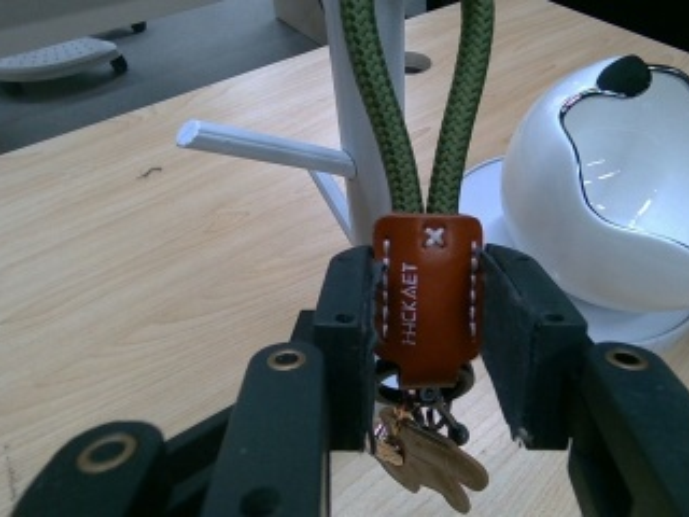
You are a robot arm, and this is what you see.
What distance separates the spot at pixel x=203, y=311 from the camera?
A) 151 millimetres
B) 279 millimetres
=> B) 279 millimetres
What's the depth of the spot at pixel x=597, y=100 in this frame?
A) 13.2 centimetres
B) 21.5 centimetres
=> B) 21.5 centimetres
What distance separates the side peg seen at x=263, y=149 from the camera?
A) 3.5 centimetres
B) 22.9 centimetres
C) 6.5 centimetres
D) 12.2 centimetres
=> D) 12.2 centimetres
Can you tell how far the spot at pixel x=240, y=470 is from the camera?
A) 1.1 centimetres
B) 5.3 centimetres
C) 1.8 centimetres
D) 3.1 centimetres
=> B) 5.3 centimetres
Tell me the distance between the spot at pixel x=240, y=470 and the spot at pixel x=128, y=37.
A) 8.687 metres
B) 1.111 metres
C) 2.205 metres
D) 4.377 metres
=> C) 2.205 metres
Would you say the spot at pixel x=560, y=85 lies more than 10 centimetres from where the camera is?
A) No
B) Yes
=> B) Yes
